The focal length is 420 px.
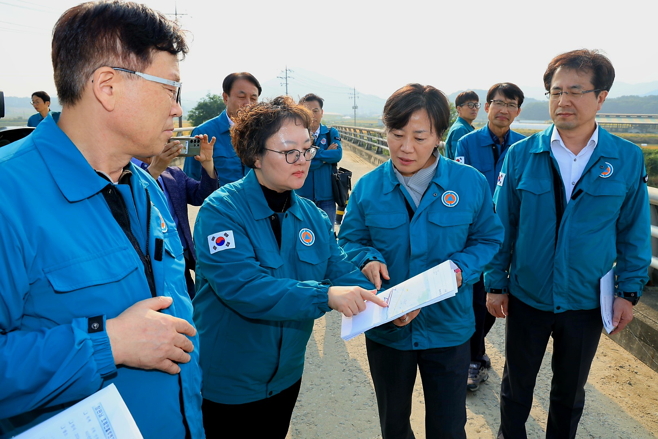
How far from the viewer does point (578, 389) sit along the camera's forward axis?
8.23 ft

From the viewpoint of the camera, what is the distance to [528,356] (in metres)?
2.62

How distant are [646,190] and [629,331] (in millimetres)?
2052

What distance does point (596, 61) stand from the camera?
2.57 meters

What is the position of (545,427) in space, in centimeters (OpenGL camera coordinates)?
(153, -148, -298)

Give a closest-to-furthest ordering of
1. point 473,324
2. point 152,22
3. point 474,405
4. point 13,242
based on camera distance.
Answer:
point 13,242
point 152,22
point 473,324
point 474,405

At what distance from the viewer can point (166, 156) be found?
3.04 m

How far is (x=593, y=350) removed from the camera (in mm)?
2527

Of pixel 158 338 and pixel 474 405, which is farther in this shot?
pixel 474 405

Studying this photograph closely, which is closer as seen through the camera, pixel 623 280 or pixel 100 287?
pixel 100 287

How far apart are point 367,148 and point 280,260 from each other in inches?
769

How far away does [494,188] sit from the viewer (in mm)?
4145

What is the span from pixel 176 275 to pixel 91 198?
0.41m

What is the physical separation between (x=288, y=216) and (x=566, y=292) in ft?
5.57

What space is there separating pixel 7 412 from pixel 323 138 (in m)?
4.83

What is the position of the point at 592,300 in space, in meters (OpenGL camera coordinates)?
(1.56, -0.48, -2.48)

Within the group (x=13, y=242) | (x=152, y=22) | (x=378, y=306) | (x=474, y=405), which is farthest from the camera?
(x=474, y=405)

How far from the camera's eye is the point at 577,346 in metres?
2.49

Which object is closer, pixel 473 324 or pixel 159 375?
pixel 159 375

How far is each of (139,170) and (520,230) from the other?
87.7 inches

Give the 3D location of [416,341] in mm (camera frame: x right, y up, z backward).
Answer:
(465, -648, -2229)

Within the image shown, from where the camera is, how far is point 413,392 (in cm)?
343

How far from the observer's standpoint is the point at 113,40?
1232 mm
